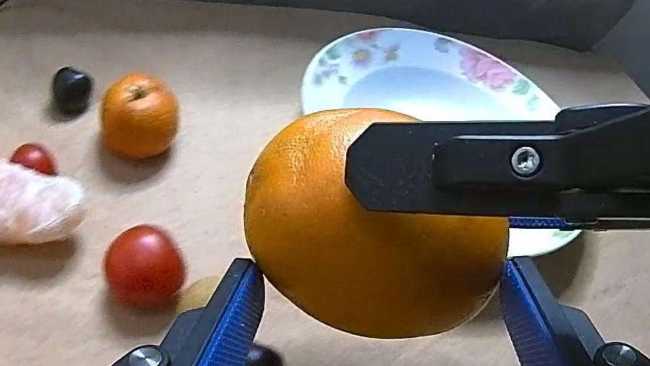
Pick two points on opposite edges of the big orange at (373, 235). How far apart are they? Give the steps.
Actual span ≈ 6.9 cm
Edges: (281, 131), (456, 327)
Span in pixels = sqrt((456 - 281)^2 + (327 - 131)^2) = 263 px
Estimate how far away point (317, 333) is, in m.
0.179
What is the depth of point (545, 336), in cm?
8.4
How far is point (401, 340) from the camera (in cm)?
18.8
